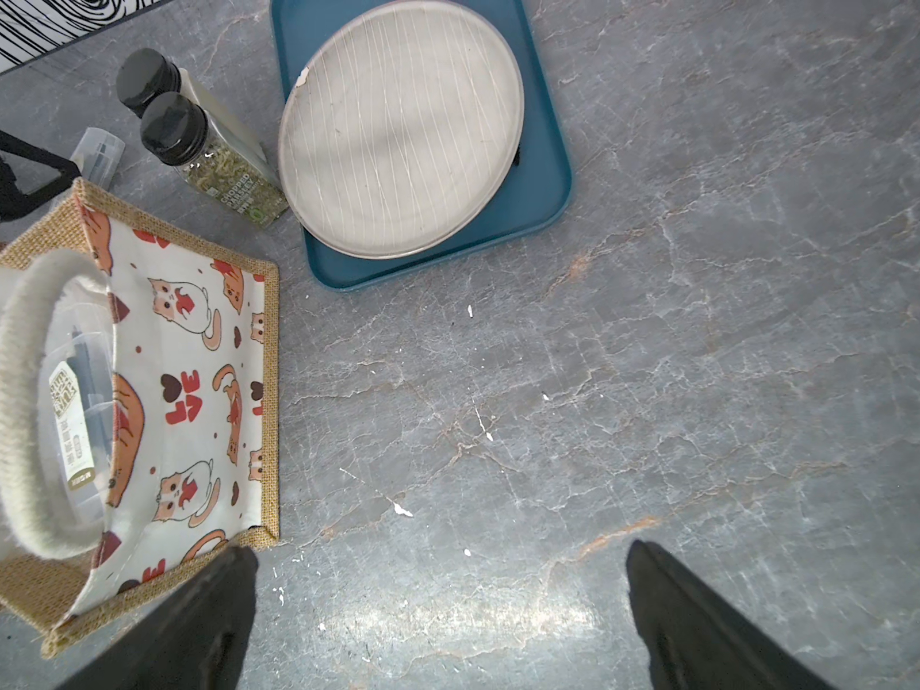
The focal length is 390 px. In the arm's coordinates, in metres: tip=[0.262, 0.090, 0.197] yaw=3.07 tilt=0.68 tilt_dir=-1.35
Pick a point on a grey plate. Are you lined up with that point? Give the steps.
Grey plate: pixel (403, 125)
Spot straight below the gripper: (503, 470)
Gap right in the image ≈ -0.077 m
Gap up in the image ≈ 0.256 m
Image right, in the arm's axes = (cos(yaw), sin(yaw)) = (cos(3.07), sin(3.07)) = (-0.997, 0.072)
Image up, in the arm's axes = (-sin(yaw), cos(yaw)) = (-0.072, -0.997)
Move = gap right · image right + gap up · image up = -0.077 · (-0.997, 0.072) + 0.256 · (-0.072, -0.997) = (0.058, -0.261) m
Target = tip + move = (0.262, 0.090) + (0.058, -0.261) = (0.320, -0.171) m
Length of the move = √(0.058² + (-0.261)²) = 0.267 m
Lined up (within 0.02 m)? 0.267 ≥ 0.02, so no
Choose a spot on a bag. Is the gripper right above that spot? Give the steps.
Bag: pixel (188, 370)
Spot straight below the gripper: (503, 470)
Gap right in the image ≈ -0.182 m
Gap up in the image ≈ 0.059 m
Image right, in the arm's axes = (cos(yaw), sin(yaw)) = (cos(3.07), sin(3.07)) = (-0.997, 0.072)
Image up, in the arm's axes = (-sin(yaw), cos(yaw)) = (-0.072, -0.997)
Move = gap right · image right + gap up · image up = -0.182 · (-0.997, 0.072) + 0.059 · (-0.072, -0.997) = (0.177, -0.072) m
Target = tip + move = (0.262, 0.090) + (0.177, -0.072) = (0.439, 0.018) m
Length of the move = √(0.177² + (-0.072)²) = 0.191 m
Lined up (within 0.02 m)? 0.191 ≥ 0.02, so no
